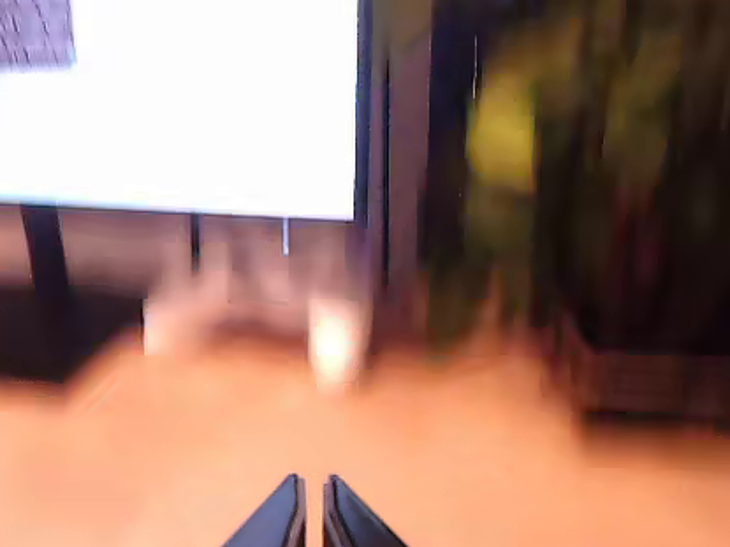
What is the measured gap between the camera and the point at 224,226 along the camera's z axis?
613mm

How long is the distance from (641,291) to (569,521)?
167 mm

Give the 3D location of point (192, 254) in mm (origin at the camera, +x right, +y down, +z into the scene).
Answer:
(-138, -16, 632)

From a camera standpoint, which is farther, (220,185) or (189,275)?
(189,275)

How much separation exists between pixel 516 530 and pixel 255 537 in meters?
0.280

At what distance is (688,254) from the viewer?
0.471m

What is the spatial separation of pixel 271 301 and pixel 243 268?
4.6 centimetres

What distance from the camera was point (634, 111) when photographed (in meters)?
0.453

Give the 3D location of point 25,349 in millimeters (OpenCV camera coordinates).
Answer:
(-227, 50, 519)

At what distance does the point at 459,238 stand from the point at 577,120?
9.3cm

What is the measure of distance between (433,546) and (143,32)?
11.81 inches

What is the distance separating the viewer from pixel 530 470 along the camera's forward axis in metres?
0.401

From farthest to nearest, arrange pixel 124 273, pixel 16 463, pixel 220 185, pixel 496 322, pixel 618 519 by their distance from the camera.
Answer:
pixel 124 273 > pixel 496 322 > pixel 220 185 > pixel 16 463 > pixel 618 519

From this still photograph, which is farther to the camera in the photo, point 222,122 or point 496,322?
point 496,322

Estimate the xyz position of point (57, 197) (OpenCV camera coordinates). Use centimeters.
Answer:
(-18.4, -4.6, 47.0)

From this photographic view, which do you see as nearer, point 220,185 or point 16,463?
point 16,463

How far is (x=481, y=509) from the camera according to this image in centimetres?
37.2

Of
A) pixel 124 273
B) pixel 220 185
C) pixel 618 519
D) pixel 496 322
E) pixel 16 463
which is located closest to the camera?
pixel 618 519

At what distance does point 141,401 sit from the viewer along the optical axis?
465 mm

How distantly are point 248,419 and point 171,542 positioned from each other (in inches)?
4.23

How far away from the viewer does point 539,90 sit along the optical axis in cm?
45.9

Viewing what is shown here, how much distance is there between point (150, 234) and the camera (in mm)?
634

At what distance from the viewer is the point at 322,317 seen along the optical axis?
1.597ft
